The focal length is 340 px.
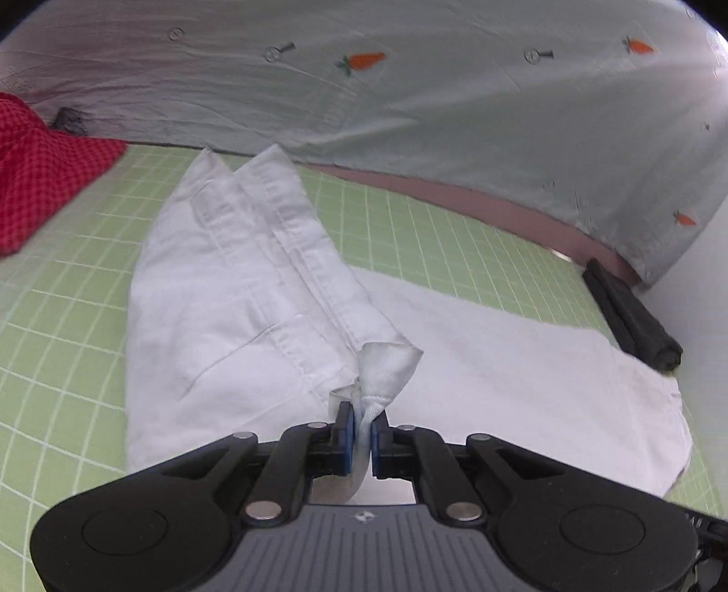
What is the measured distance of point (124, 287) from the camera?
266 millimetres

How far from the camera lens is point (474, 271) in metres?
0.48

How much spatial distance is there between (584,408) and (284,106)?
602 millimetres

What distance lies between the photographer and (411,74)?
1.348 feet

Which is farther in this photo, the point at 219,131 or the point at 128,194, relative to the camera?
the point at 219,131

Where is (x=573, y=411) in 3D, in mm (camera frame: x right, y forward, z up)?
(227, 319, -89)

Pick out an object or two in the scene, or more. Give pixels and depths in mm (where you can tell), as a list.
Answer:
- green gridded mat (432, 228): 516 mm
- red checked garment (41, 182)
- dark folded garment (633, 314): 537 mm
- white trousers (237, 292)

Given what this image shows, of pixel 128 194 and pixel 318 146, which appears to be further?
pixel 318 146

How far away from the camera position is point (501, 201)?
1.947 ft

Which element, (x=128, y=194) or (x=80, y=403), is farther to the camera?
(x=128, y=194)

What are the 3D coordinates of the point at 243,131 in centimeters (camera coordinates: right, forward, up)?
(-20.5, 47.5, 33.0)

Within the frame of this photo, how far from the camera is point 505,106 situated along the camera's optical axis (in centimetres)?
44.3

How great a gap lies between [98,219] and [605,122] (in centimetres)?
81.7

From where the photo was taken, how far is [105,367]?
0.698ft

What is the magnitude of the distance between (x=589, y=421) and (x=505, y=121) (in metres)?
0.48

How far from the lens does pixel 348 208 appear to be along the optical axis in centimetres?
47.3

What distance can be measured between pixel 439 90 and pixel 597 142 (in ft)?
1.09

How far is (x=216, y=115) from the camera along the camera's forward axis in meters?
0.45
